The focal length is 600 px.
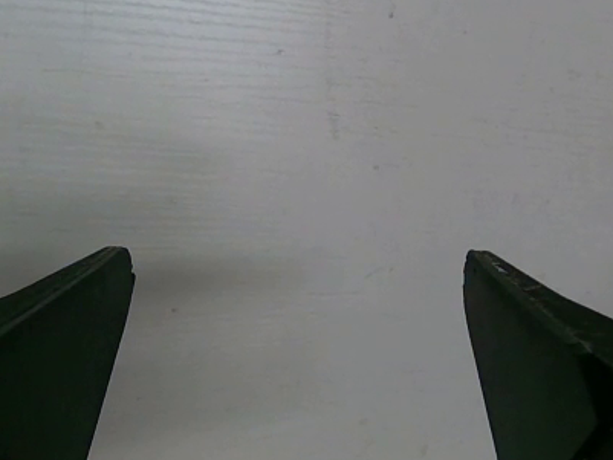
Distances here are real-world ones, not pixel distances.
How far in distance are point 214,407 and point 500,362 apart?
19.9 centimetres

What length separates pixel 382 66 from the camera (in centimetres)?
28.2

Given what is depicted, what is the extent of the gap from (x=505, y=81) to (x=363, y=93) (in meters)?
0.084

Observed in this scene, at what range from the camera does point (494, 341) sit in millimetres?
125

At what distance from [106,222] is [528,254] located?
231 mm

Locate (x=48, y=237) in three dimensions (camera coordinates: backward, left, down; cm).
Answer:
(-24.5, 10.5, 0.3)

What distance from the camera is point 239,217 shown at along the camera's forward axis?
0.897ft

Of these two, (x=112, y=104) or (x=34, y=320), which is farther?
(x=112, y=104)

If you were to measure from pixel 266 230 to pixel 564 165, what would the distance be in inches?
7.10

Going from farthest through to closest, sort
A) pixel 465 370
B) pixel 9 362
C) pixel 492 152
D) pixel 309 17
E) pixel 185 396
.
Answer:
1. pixel 465 370
2. pixel 492 152
3. pixel 185 396
4. pixel 309 17
5. pixel 9 362

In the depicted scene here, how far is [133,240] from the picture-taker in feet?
0.848

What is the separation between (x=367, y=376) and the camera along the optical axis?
322 mm

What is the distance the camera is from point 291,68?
265 millimetres

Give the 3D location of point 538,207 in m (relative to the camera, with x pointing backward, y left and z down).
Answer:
(-0.339, -0.132, -0.013)

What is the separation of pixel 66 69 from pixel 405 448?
0.865 feet

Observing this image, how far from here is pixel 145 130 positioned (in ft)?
0.817

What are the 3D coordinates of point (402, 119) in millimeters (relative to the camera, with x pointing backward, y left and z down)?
(-293, -48, -54)

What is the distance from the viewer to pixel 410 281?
318 mm

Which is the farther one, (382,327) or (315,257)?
(382,327)

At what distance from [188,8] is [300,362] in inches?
6.89

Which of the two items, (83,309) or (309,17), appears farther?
(309,17)

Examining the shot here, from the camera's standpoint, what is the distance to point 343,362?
1.030ft

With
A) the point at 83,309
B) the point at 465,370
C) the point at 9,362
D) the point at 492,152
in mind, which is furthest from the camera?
the point at 465,370
